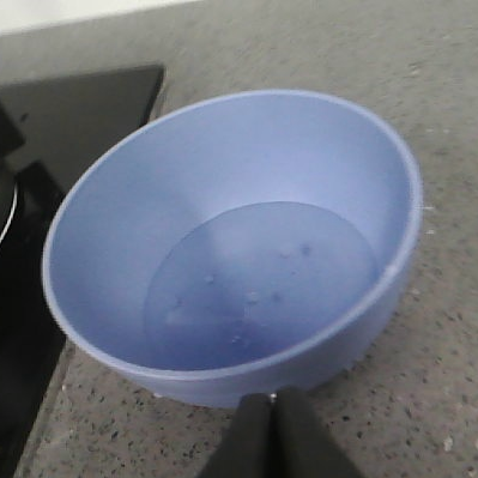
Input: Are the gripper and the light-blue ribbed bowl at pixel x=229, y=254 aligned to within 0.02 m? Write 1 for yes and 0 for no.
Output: 0
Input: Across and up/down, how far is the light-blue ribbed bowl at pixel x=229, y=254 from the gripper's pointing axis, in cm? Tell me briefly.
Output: The gripper should go 2.1 cm left and 2.2 cm down.
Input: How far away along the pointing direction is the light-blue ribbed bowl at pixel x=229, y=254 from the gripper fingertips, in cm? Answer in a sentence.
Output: For the fingertips to be even with the light-blue ribbed bowl at pixel x=229, y=254, the arm must advance 17.9 cm.
